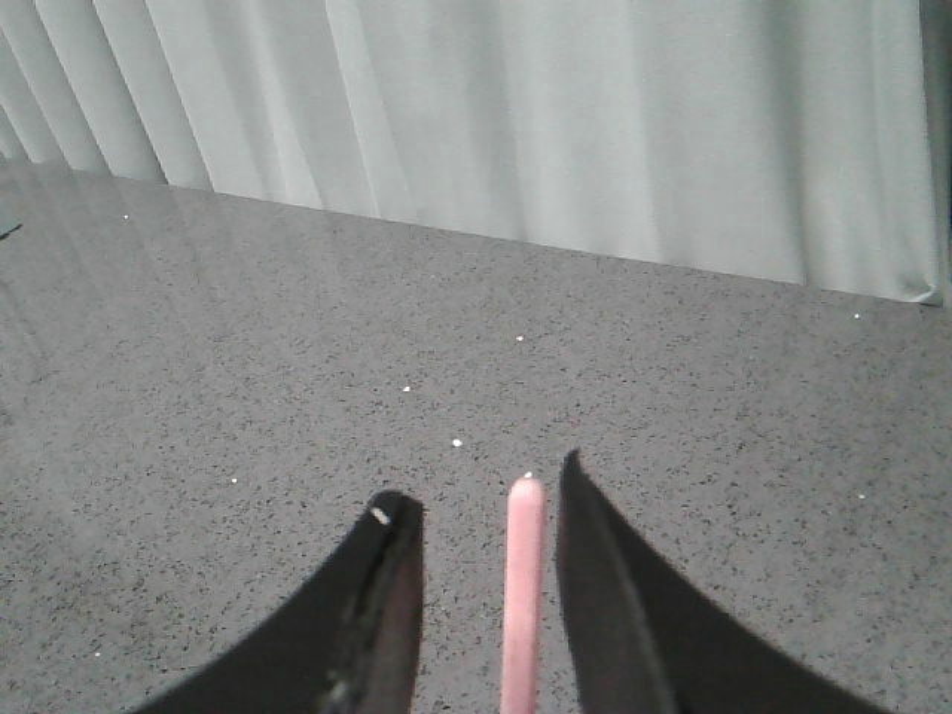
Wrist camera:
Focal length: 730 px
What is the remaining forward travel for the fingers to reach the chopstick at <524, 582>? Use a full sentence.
Along the tool axis, the chopstick at <524, 582> sits beyond the tool tip by 0.6 inches.
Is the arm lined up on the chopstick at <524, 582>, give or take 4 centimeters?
Yes
